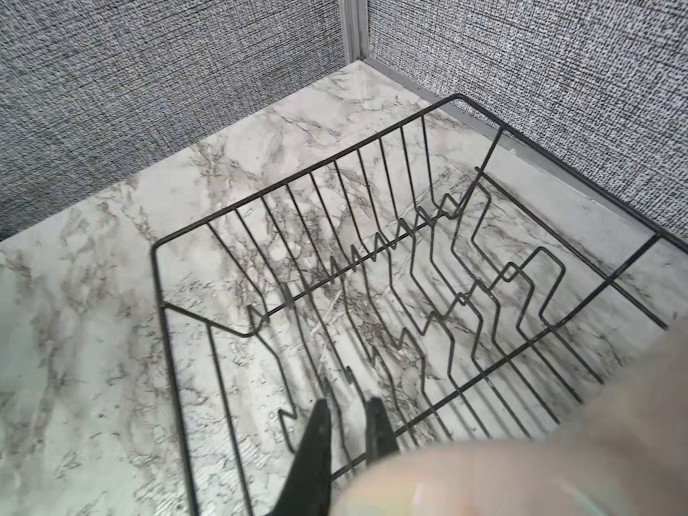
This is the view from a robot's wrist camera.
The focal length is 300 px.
Is the surface at (504, 401) nearer than 100 millimeters to the camera or not?
=> No.
What's the length of the vector from the surface at (504, 401) to the surface at (19, 103)?
=> Roughly 699 millimeters.
What's nearer the camera in this picture, the surface at (667, 160) or the surface at (398, 75)?
=> The surface at (667, 160).
distance from camera to the surface at (19, 103)?
=> Roughly 424 millimeters.
Is distance camera to the surface at (170, 127) smaller than 1000 millimeters?
=> Yes.
Is the surface at (515, 103) out past 190 millimeters from the camera?
=> Yes.
